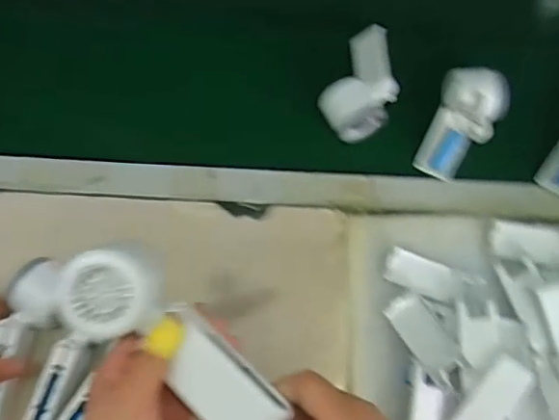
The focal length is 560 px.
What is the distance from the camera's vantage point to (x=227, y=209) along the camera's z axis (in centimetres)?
62.8

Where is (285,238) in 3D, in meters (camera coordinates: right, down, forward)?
(0.007, 0.032, 0.621)

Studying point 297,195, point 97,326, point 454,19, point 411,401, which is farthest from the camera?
point 454,19

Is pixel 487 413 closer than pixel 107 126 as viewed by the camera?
Yes

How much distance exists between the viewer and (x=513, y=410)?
55.1 cm

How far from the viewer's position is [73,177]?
2.078 feet

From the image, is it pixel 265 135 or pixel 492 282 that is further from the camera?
pixel 265 135

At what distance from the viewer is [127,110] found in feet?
2.280

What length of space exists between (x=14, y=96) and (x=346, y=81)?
38.6 cm

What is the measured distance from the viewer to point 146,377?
34.7 centimetres

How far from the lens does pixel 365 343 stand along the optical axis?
586 millimetres

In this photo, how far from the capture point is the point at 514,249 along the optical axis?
0.603 metres

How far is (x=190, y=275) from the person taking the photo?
620mm

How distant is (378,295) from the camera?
0.597m

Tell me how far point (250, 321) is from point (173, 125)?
0.893 ft

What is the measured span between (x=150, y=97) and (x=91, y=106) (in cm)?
7.3

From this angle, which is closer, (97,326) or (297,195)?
(97,326)

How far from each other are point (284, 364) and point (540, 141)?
1.279 ft

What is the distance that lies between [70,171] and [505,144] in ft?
1.680

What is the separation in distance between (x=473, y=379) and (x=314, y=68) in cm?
39.6

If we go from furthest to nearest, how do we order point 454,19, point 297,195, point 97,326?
point 454,19, point 297,195, point 97,326

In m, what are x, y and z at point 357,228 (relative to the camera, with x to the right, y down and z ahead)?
(0.086, 0.021, 0.621)

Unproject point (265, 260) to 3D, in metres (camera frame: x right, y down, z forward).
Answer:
(-0.015, 0.056, 0.612)
